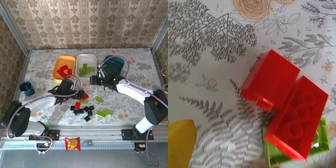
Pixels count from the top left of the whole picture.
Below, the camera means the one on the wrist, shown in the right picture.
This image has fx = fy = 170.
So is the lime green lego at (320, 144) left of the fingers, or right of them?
right
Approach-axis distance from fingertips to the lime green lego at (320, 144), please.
42 mm
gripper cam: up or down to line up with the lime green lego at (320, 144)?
down
